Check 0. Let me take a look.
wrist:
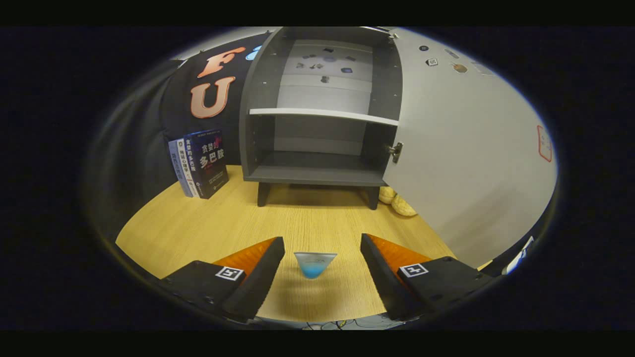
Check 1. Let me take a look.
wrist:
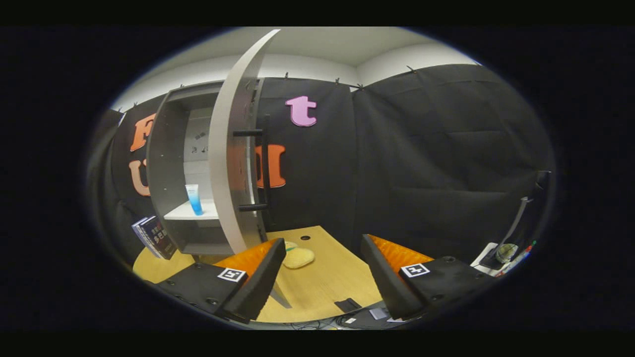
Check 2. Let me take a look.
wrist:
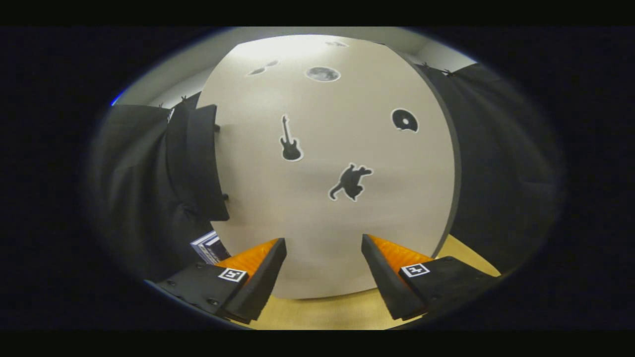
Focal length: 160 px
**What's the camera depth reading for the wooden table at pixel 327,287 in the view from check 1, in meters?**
0.482

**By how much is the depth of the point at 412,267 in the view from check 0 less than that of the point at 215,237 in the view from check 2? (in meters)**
0.359

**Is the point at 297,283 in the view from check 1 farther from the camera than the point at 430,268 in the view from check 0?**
yes

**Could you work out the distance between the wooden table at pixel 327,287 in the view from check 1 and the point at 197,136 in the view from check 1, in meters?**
0.990

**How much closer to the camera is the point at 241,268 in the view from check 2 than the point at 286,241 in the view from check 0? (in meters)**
0.275

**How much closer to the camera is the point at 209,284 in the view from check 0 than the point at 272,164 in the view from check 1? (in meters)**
0.914

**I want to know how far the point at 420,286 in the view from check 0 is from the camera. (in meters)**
0.052

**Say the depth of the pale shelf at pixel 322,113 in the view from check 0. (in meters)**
0.385

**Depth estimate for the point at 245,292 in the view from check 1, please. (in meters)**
0.059

